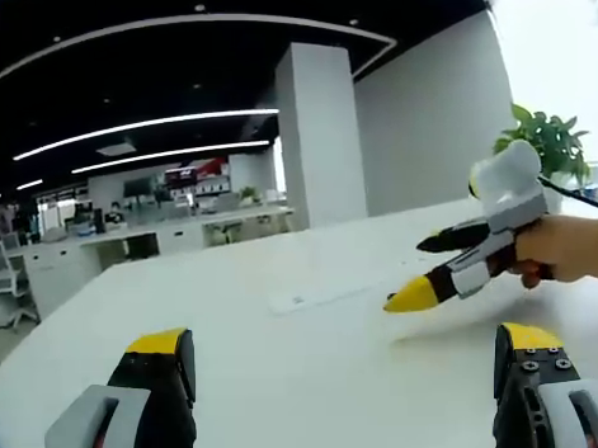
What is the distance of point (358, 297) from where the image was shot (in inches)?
12.72

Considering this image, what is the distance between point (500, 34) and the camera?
150.6cm

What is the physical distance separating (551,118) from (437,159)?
2.285 metres

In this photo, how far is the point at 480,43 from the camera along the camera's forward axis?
1731 millimetres

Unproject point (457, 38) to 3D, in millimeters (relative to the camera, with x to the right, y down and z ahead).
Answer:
(1607, -1954, 1958)

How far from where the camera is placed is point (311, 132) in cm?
255.8

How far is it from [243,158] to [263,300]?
16.715 feet

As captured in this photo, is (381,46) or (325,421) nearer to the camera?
(325,421)

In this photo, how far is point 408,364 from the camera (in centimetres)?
17.9

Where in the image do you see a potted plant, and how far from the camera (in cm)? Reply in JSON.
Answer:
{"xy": [545, 149], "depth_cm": 50.4}

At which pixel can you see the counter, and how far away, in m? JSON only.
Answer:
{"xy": [301, 383], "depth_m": 0.184}

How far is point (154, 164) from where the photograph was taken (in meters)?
4.707

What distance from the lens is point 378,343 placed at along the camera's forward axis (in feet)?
0.722

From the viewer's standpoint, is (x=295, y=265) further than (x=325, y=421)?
Yes

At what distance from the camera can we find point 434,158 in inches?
105.27

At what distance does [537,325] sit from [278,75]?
3302mm

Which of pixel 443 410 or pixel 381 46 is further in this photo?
pixel 381 46

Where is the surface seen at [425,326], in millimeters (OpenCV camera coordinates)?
(118, 102, 225)

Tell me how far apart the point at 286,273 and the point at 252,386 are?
11.29 inches
